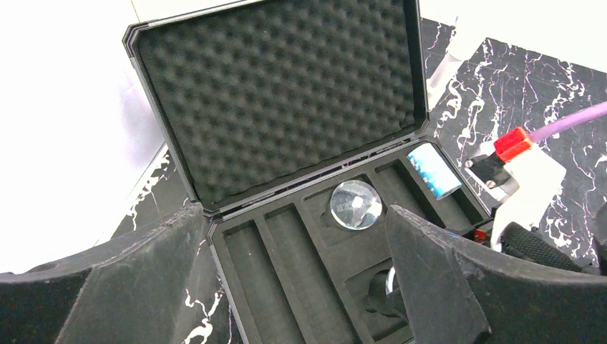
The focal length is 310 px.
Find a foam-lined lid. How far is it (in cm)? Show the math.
Location: (283, 79)
Edge pixels: (160, 121), (421, 62)
Size in the image = √((421 − 160)² + (121 − 62)²) = 268 px
Physical size ≈ 32.9 cm
Depth = focal length × physical size ÷ size in the image = 310 × 32.9 ÷ 268 = 38.1 cm
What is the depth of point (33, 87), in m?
0.27
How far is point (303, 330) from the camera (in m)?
0.32
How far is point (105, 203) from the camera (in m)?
0.40
